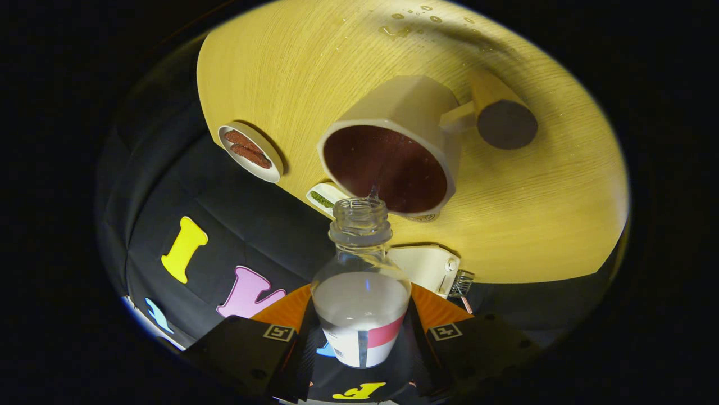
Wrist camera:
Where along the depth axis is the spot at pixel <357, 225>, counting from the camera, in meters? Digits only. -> 0.094
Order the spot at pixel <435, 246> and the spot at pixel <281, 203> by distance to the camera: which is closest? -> spot at pixel <435, 246>
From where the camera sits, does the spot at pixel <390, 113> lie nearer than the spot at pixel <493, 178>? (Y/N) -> Y
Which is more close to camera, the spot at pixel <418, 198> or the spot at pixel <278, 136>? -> spot at pixel <418, 198>
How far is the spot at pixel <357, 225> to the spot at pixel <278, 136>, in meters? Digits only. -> 0.304
